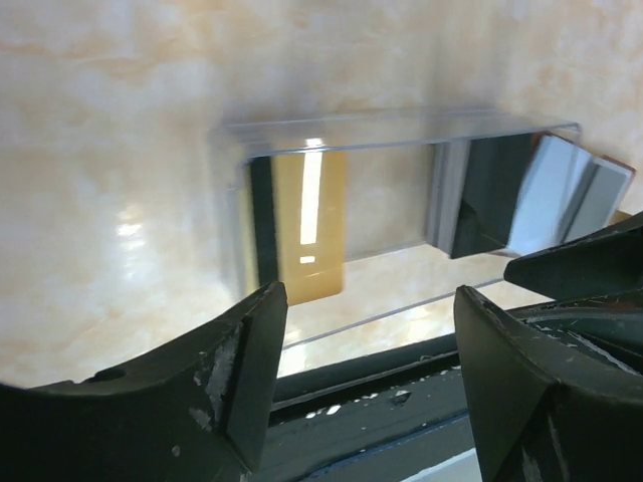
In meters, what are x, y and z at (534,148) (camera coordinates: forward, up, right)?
(0.297, 0.067, 0.154)

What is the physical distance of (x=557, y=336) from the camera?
174mm

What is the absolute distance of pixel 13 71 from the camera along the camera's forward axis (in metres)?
0.18

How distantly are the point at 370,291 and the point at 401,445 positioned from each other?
170 mm

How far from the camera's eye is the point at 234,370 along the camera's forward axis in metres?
0.10

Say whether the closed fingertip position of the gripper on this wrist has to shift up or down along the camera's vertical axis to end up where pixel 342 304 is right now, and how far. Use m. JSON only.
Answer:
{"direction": "down", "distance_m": 0.024}

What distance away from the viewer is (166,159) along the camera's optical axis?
0.695 ft

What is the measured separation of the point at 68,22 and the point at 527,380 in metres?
0.20

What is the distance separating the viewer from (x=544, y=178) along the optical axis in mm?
316

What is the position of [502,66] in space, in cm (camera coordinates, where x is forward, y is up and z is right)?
(27.0, 11.4, 11.8)

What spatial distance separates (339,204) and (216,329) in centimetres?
12.6

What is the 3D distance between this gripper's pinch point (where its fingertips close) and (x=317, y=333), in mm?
153

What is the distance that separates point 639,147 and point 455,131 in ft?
0.75

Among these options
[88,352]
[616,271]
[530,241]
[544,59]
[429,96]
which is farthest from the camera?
[530,241]

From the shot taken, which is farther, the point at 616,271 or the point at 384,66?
the point at 384,66

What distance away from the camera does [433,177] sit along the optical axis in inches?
11.09

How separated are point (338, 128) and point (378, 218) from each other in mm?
66

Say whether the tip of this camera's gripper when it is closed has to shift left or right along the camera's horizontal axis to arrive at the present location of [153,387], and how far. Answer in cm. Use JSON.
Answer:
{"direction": "left", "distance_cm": 4.0}

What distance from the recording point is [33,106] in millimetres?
185

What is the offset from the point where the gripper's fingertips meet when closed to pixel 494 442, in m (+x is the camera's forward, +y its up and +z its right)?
(-0.054, -0.027, 0.024)

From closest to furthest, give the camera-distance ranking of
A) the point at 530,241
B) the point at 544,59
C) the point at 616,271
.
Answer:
the point at 616,271 → the point at 544,59 → the point at 530,241

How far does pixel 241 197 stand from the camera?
0.644ft

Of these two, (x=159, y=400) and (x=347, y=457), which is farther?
(x=347, y=457)

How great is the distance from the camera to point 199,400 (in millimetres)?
78

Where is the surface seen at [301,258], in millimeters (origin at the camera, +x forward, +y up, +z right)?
(222, -9, -9)

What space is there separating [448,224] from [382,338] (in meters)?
0.10
